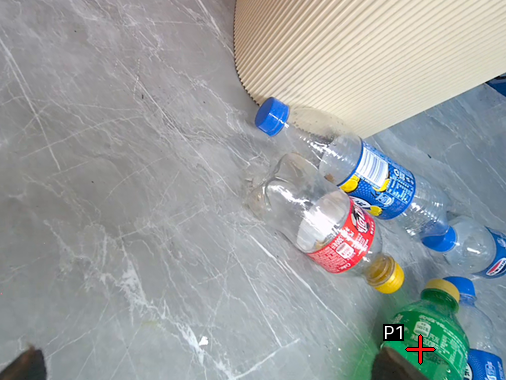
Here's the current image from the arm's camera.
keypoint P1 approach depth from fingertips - 0.13m
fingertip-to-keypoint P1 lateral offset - right by 0.18m
